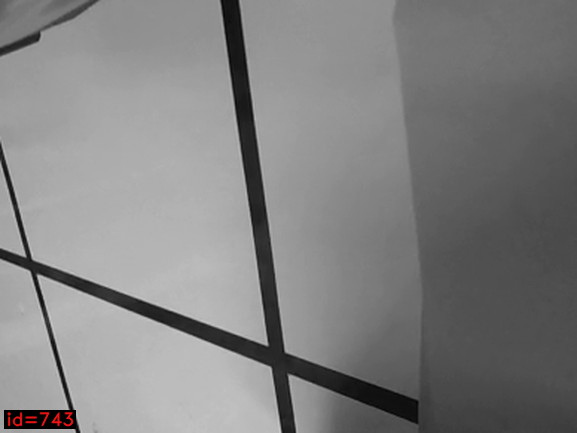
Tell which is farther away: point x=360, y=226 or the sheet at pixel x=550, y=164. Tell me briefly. The more distant is point x=360, y=226.
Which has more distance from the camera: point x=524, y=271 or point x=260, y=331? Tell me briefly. That's point x=260, y=331.
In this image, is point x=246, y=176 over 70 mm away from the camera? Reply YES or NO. YES
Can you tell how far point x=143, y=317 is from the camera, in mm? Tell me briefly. Close to 130 mm.
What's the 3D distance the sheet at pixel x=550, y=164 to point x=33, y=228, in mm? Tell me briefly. That's roughly 138 mm.
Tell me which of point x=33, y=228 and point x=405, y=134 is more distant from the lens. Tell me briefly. Point x=33, y=228 lies farther out.
